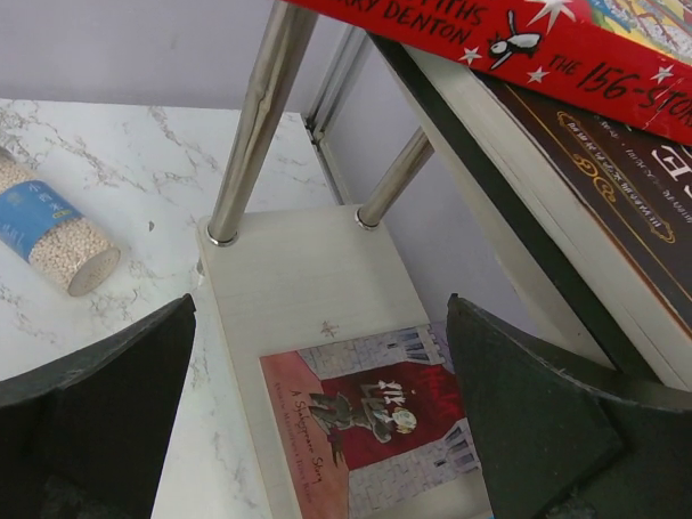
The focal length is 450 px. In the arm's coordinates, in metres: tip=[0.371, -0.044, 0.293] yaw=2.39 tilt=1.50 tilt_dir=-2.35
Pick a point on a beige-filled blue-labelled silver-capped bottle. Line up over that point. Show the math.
Beige-filled blue-labelled silver-capped bottle: pixel (19, 208)
Going straight down, the gripper lands at: (207, 460)
Gap right in the image ≈ -0.183 m
Gap up in the image ≈ 0.165 m
Image right, in the arm's axes = (cos(yaw), sin(yaw)) = (cos(2.39), sin(2.39)) = (-0.731, 0.683)
Image up, in the arm's axes = (-sin(yaw), cos(yaw)) = (-0.683, -0.731)
Move = gap right × image right + gap up × image up = -0.183 × (-0.731, 0.683) + 0.165 × (-0.683, -0.731) = (0.021, -0.246) m
Target = tip + move = (0.371, -0.044) + (0.021, -0.246) = (0.392, -0.290) m
Distance to move = √(0.021² + (-0.246)²) = 0.247 m
Lined up to begin with (within 0.02 m)? 0.247 ≥ 0.02, so no
